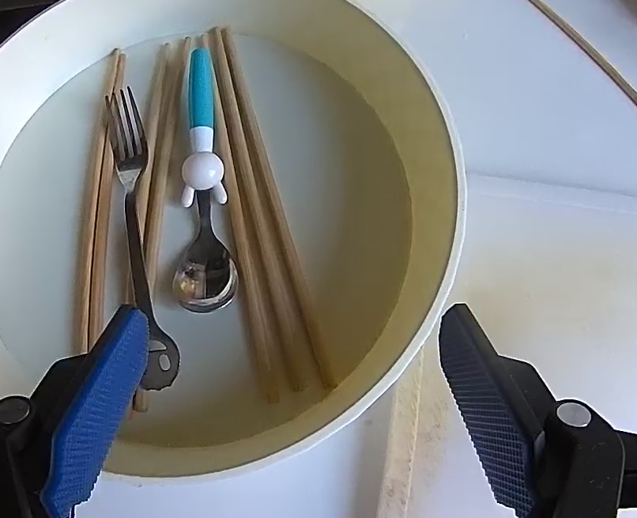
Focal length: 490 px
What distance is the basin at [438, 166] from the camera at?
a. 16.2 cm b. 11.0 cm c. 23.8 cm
c

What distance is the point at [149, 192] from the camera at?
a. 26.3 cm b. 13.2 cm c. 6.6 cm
a

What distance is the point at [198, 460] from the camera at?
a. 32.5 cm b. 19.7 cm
b

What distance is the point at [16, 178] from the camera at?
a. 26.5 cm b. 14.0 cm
a

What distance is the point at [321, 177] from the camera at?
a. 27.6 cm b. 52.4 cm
a

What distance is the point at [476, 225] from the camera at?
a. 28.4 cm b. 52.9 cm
a

